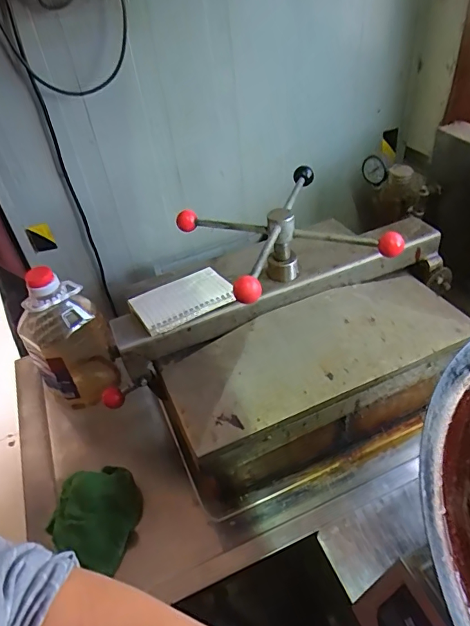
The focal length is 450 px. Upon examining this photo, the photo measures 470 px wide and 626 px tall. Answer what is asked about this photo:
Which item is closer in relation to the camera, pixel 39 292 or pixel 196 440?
pixel 196 440

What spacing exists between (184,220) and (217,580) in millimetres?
512

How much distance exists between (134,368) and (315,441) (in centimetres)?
29.0

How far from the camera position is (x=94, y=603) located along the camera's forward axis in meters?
0.289

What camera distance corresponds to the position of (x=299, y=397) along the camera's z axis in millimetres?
598

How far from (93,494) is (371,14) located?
973 millimetres

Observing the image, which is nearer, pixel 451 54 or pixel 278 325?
pixel 278 325

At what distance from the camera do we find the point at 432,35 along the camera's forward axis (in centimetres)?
89.8

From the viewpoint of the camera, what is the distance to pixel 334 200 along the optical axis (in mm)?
1103

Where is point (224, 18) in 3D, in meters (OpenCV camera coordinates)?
(-0.019, -0.535, 0.814)

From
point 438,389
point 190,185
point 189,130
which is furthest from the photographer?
point 190,185

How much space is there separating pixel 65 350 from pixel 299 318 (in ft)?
1.570

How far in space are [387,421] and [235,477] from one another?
26.1cm

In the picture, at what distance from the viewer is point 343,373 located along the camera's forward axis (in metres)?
0.620

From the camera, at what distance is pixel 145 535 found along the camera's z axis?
0.659m

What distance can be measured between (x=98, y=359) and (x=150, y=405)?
168 mm

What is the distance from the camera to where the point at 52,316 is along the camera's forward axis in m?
0.816

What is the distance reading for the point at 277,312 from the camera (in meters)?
0.678

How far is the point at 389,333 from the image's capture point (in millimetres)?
657

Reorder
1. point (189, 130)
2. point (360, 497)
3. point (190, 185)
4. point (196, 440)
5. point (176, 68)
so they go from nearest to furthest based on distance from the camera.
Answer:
point (196, 440), point (360, 497), point (176, 68), point (189, 130), point (190, 185)

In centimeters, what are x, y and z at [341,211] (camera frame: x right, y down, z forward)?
(26.6, -25.4, 112.0)

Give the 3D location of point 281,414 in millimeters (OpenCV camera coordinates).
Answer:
(61, 133, 585)

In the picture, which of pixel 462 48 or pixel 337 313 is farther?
pixel 462 48
